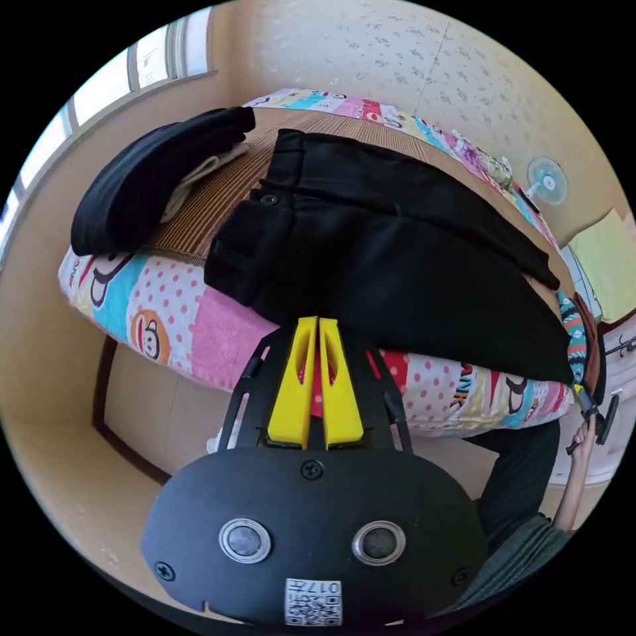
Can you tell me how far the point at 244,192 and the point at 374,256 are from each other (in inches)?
9.76

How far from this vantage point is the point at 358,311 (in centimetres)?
20.5

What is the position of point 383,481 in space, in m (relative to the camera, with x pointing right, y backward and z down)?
(0.019, -0.042, 0.046)

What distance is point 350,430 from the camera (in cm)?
6.3

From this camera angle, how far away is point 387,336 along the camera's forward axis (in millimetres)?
204

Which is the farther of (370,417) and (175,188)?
(175,188)

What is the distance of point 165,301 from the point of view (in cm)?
18.3

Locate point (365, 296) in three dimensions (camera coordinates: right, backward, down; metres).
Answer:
(0.052, -0.207, -0.032)

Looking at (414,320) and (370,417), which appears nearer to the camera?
(370,417)

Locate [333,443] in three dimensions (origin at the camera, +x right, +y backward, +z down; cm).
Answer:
(0.5, -6.0, 4.3)

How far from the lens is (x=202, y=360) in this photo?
0.618 feet

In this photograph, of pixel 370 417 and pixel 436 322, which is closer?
pixel 370 417

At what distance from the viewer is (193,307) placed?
0.189 m

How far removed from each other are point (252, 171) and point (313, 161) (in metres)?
0.122

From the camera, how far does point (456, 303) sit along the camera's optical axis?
216 millimetres

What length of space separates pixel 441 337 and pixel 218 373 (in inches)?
10.73

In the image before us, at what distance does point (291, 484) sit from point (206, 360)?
191 millimetres

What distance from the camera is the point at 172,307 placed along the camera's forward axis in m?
0.184

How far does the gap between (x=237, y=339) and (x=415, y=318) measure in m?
0.206

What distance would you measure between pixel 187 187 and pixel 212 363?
0.319m

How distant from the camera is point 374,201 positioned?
0.245m
